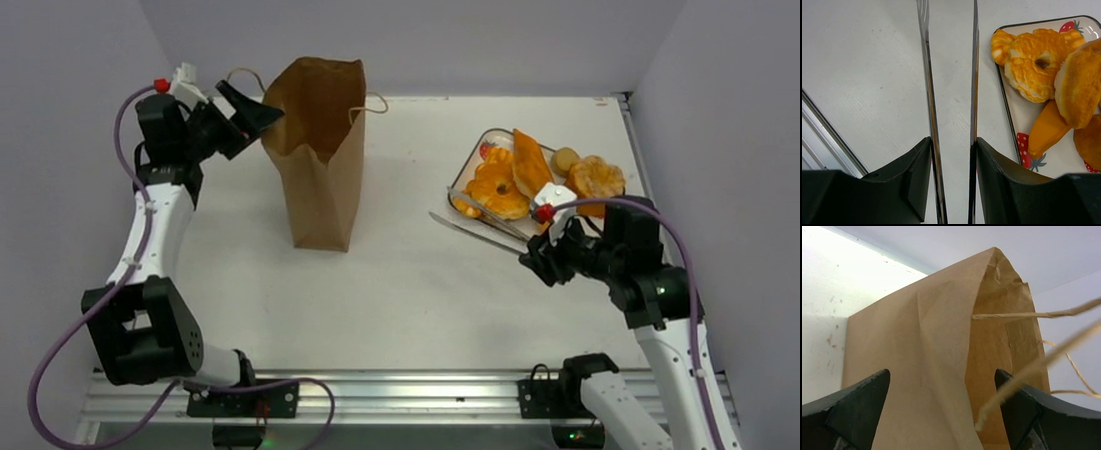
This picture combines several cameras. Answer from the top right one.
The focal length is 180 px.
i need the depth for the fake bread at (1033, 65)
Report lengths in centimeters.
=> The camera is 32 centimeters from the fake bread at (1033, 65).
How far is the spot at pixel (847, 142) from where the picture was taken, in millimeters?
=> Estimated at 338 millimeters.
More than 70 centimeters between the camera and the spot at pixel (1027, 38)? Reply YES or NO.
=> NO
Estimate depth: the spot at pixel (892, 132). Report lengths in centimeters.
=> It's about 35 centimeters away.
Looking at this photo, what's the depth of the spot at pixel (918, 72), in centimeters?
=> Close to 37 centimeters.
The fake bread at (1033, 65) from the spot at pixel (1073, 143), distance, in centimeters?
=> My estimate is 19 centimeters.
